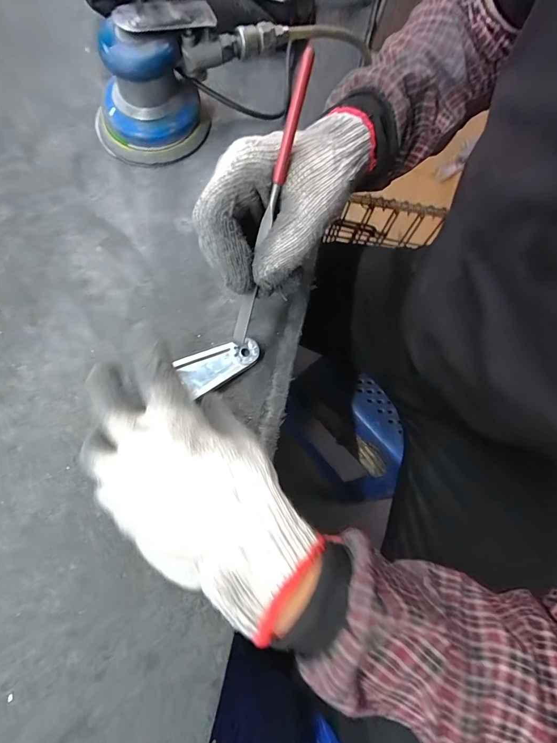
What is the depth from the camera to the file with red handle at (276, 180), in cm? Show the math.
Edges: (309, 42), (235, 356)
Physical size parallel to the image plane ≈ 21.1 cm
Size in the image = √((309 − 235)² + (356 − 42)²) = 323 px
Focal length ≈ 360 px
Depth = focal length × physical size / size in the image = 360 × 21.1 / 323 = 23.5 cm
